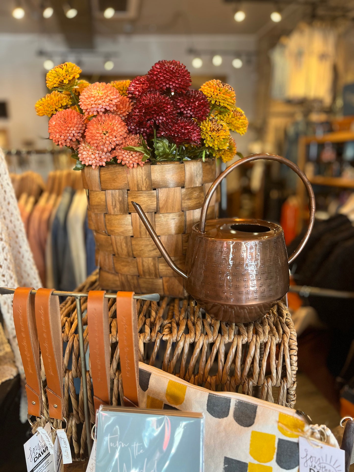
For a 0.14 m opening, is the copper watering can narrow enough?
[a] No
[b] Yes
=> a
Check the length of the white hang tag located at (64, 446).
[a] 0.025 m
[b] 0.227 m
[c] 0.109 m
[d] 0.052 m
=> d
